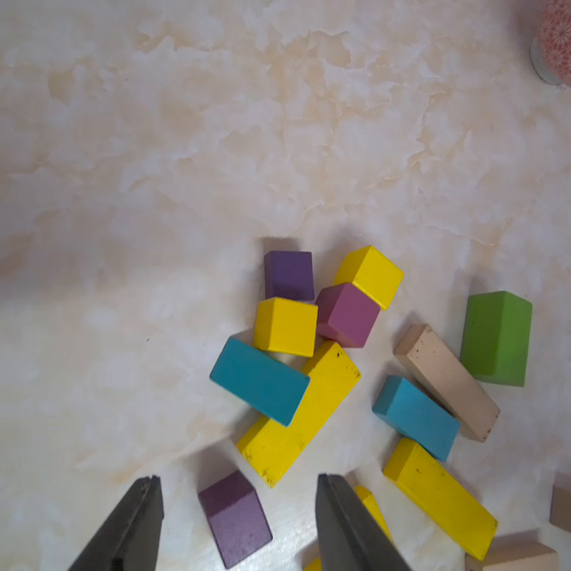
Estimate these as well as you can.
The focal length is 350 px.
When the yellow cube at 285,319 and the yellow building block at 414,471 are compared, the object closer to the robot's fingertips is the yellow cube.
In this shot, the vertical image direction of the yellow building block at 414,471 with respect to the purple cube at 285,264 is down.
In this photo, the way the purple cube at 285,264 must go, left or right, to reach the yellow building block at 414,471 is right.
